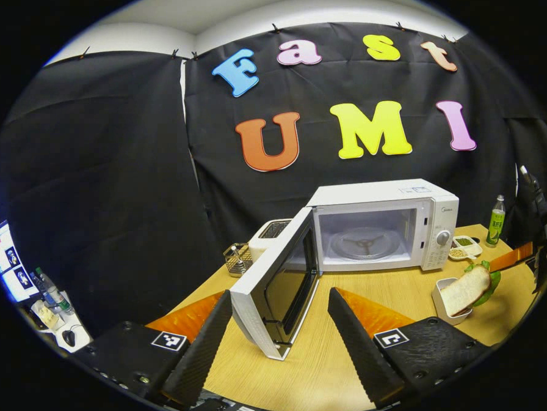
(1) The surface at (370, 248) is it farther from camera than the surface at (315, 77)? Reply YES or NO.
Solution: NO.
(2) Can you tell me whether the surface at (320, 328) or the surface at (199, 185) is closer to the camera?
Solution: The surface at (320, 328).
(3) For this image, determine the depth of the surface at (313, 241). Use inches. Round it.
Solution: Approx. 19 inches.
(4) Kindly provide the distance between the surface at (241, 143) and the surface at (315, 77). Use inches. Round it.
Solution: Approx. 20 inches.
